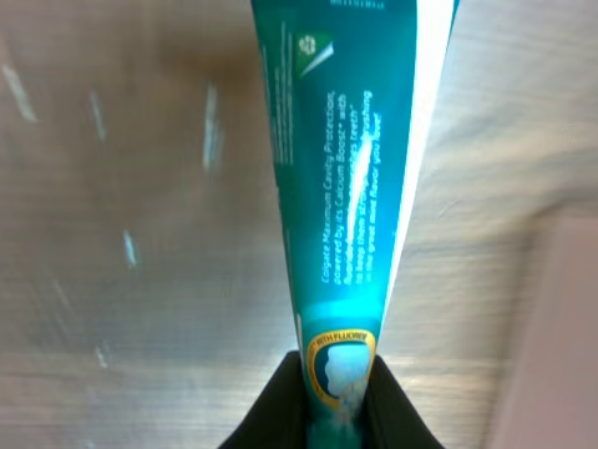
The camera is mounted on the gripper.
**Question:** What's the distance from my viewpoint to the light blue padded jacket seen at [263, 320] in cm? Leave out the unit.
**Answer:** No light blue padded jacket in this image

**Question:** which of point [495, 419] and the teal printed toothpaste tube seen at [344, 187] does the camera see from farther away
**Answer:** point [495, 419]

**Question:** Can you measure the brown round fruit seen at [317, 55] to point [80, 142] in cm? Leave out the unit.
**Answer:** Can't see any brown round fruit

